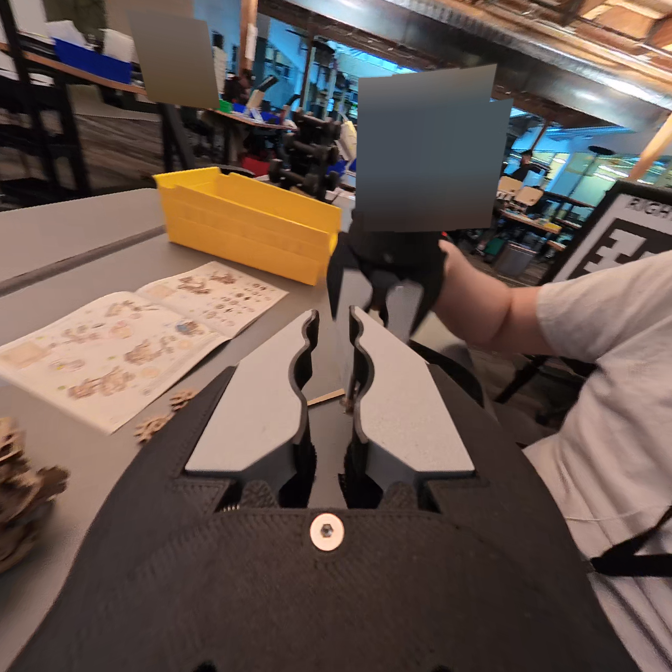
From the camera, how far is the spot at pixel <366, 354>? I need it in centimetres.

The camera is 10.0 cm from the spot at pixel <366, 354>.

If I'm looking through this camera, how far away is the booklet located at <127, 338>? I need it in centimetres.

Around 28.9 cm.

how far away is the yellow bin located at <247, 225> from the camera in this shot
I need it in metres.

Estimated at 0.453 m.

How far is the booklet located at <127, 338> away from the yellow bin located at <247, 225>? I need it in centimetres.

That's roughly 25.3 cm.

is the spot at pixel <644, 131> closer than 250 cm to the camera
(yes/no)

No.

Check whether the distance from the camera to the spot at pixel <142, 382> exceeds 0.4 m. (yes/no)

No.

